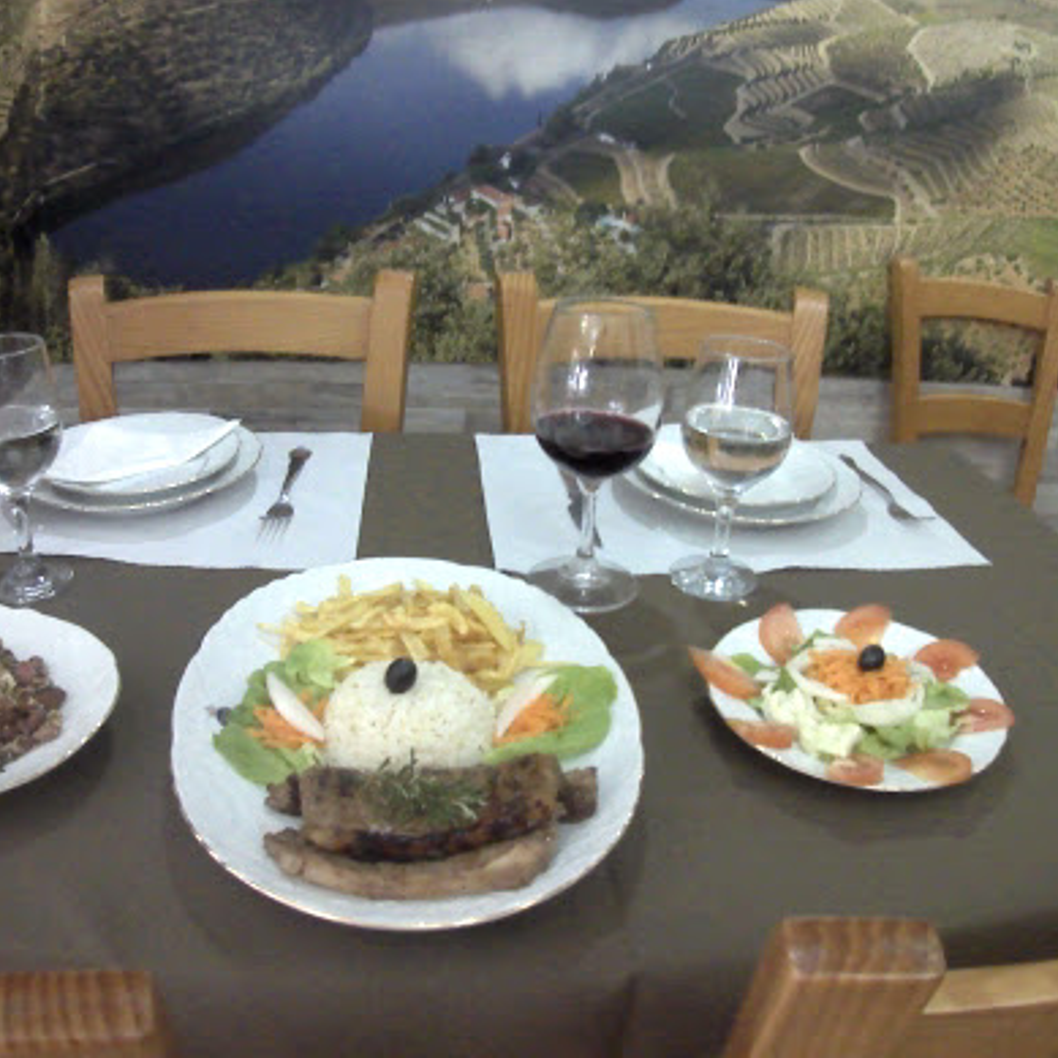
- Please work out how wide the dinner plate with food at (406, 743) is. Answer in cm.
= 27.0
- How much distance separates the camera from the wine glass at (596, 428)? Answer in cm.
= 104.8
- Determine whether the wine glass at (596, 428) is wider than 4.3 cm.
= Yes.
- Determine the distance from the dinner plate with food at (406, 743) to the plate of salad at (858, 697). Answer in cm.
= 27.9
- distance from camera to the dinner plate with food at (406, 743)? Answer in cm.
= 83.4
